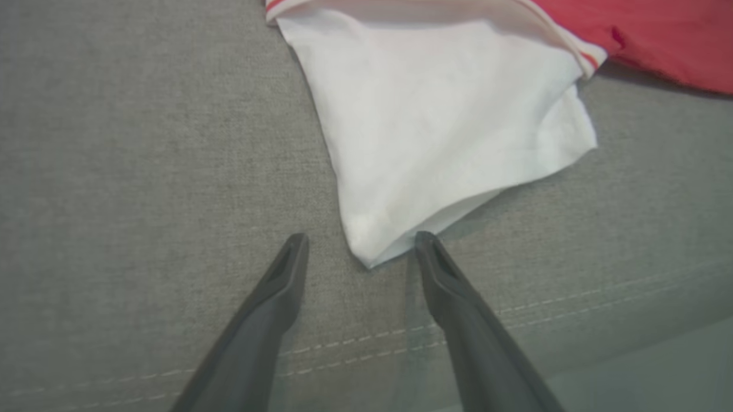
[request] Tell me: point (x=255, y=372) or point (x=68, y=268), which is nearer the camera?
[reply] point (x=255, y=372)
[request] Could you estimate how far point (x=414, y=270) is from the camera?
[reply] approximately 0.101 meters
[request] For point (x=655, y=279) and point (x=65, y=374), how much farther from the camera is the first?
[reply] approximately 0.048 meters
